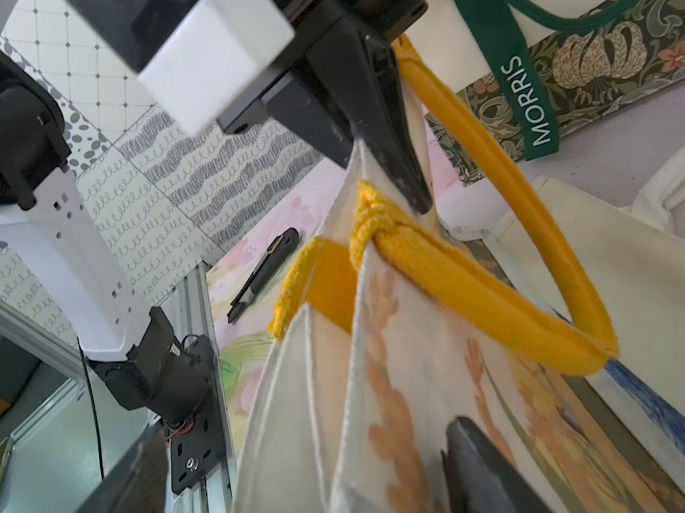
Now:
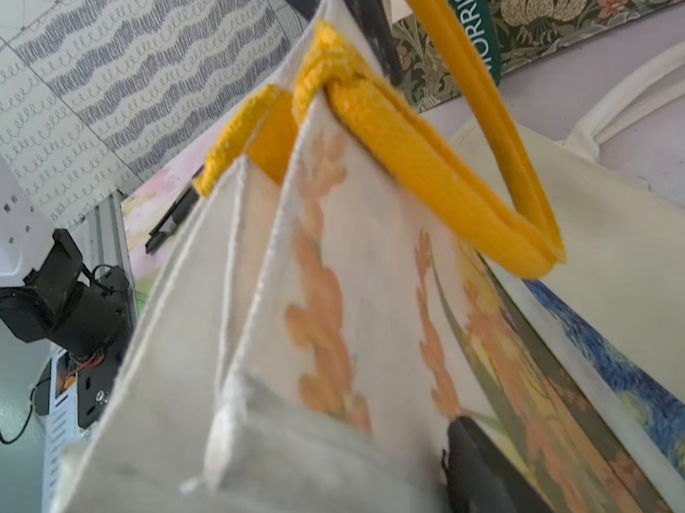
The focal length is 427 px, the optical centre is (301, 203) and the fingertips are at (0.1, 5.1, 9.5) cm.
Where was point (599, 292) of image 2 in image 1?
[680, 371]
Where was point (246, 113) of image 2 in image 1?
[301, 263]
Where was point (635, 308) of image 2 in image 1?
out of view
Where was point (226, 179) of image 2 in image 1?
[294, 324]
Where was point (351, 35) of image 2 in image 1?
[385, 188]
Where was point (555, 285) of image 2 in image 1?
[630, 363]
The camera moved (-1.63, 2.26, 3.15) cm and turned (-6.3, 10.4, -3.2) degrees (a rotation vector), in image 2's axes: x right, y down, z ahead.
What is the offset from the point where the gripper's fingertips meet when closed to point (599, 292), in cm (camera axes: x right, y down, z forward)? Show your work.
In image 1: (680, 371)
Lens distortion: small
Without the rotation = (680, 371) rotated by (6.3, -10.4, 3.2) degrees = (543, 317)
Parallax in x = 543 - 599 = -56 px
Pixels from centre = 543 - 301 = 242 px
Depth = (focal length * move right - pixels from centre * move ahead) / parallax = (427 * (-1.63) - 242 * 3.15) / (-56) = (-696.01 - 762.3) / (-56) = -1458.31 / (-56) = 26.0 cm
Right of the camera ~ 18.2 cm
Down from the camera ~ 5.1 cm
Offset = (right, down, depth) - fingertips = (18.2, 5.1, 26.0) - (0.1, 5.1, 9.5) = (18.1, 0.0, 16.5) cm
Would the fingertips close on that exact spot? no
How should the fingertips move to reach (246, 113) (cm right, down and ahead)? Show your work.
In image 1: (301, 263)
Lens distortion: small, but non-square pixels can throw off triangulation
Estimated depth ~ 11.7 cm
Right of the camera ~ -1.5 cm
Down from the camera ~ -2.3 cm
Offset = (right, down, depth) - fingertips = (-1.5, -2.3, 11.7) - (0.1, 5.1, 9.5) = (-1.6, -7.4, 2.2) cm
Would the fingertips close on that exact spot? no
